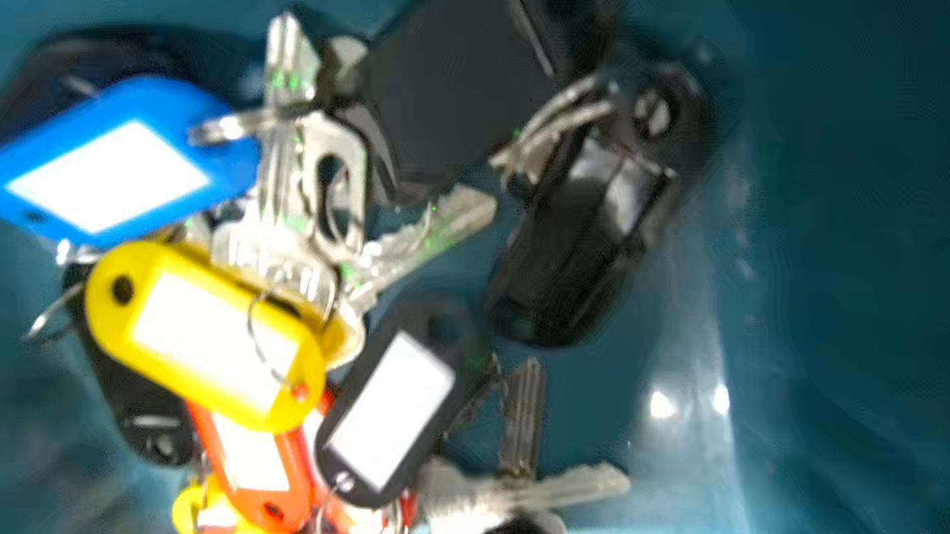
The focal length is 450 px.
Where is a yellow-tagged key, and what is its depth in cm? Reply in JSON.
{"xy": [167, 312], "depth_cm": 8.2}
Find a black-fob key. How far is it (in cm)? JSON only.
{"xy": [418, 373], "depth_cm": 8.5}
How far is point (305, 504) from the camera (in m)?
0.103
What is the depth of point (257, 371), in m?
0.084
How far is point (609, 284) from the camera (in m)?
0.077
